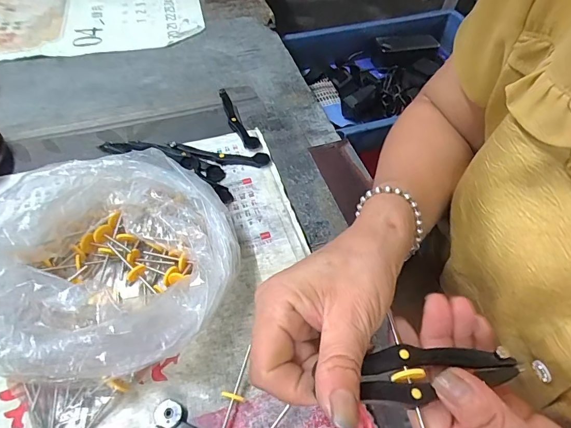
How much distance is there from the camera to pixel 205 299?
0.276m

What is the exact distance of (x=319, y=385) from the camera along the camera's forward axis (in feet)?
0.587

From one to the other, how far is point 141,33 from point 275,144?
0.290m

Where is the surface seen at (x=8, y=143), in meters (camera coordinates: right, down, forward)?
(-0.297, -0.076, 0.431)

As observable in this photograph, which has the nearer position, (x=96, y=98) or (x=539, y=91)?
(x=539, y=91)

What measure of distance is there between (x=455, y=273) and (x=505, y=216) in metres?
0.068

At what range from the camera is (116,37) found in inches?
21.73

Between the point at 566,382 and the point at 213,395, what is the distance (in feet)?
0.725

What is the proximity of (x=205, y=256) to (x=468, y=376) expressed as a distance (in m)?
0.189

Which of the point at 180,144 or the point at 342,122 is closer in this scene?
the point at 180,144

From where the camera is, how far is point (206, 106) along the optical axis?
18.72 inches

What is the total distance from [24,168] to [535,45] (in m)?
0.452

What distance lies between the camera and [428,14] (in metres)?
0.805

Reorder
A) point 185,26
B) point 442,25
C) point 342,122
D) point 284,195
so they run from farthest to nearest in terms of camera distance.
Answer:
point 442,25
point 342,122
point 185,26
point 284,195

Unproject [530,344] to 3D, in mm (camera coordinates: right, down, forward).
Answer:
(147, 78, 229)

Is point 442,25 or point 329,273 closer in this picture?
point 329,273

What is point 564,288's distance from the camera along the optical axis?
0.203 metres

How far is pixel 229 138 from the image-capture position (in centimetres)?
43.5

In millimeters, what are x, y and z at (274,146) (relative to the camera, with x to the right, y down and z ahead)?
(-11, -75, 433)

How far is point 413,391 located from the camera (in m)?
0.196

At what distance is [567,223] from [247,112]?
355 mm

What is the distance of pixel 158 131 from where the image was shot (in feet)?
1.470

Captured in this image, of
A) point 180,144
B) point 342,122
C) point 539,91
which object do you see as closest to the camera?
point 539,91
